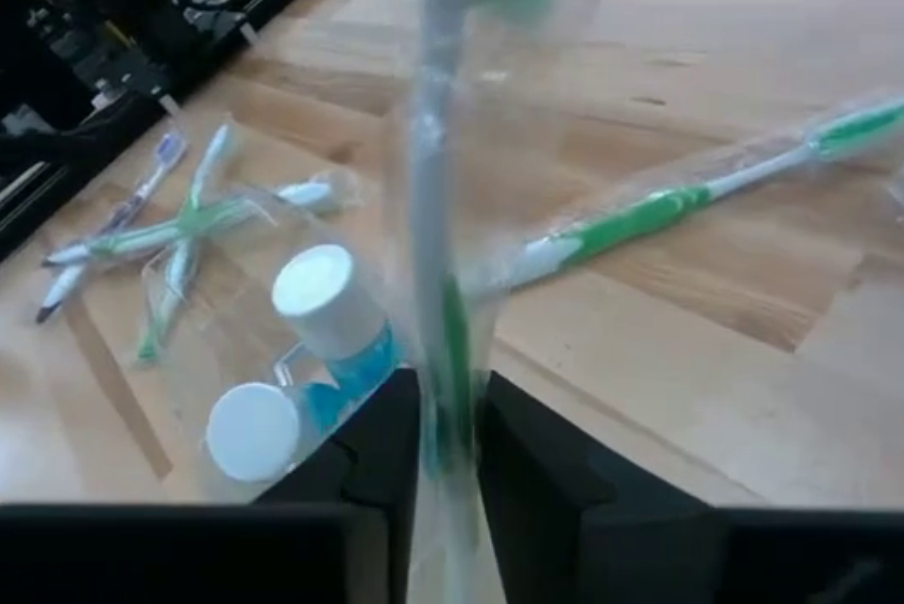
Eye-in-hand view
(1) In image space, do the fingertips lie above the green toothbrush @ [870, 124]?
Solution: No.
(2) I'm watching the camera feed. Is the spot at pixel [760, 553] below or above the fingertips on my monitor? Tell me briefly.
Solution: The spot at pixel [760, 553] appears below the fingertips in the image.
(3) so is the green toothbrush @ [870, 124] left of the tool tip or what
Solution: no
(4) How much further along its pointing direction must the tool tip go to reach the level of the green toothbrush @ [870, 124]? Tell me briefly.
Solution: The gripper's remaining advance to be level with the green toothbrush @ [870, 124] is 10.5 cm.
